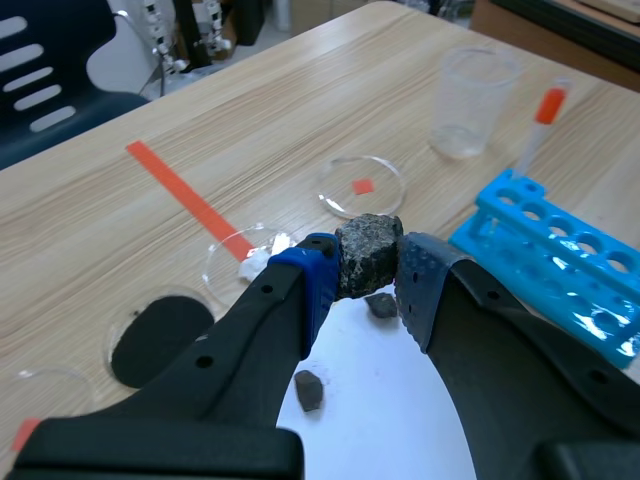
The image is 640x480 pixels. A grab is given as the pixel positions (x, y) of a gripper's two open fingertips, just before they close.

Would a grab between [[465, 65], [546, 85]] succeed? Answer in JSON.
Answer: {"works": false, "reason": "slips"}

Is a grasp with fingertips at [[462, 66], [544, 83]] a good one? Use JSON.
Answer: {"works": false, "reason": "slips"}

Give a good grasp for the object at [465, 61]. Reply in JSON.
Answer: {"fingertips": [[431, 79], [517, 97]]}

